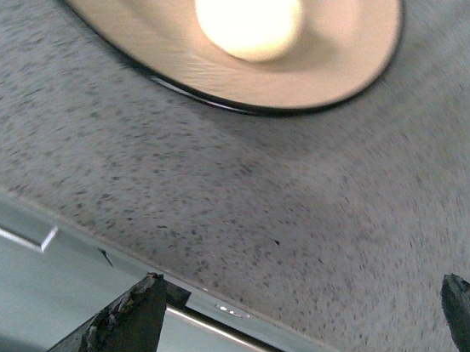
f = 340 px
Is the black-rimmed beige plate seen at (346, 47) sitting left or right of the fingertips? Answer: The black-rimmed beige plate? right.
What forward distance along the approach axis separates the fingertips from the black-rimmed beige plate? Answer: 6.2 inches.
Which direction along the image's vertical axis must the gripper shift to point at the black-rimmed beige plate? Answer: Camera frame says up.
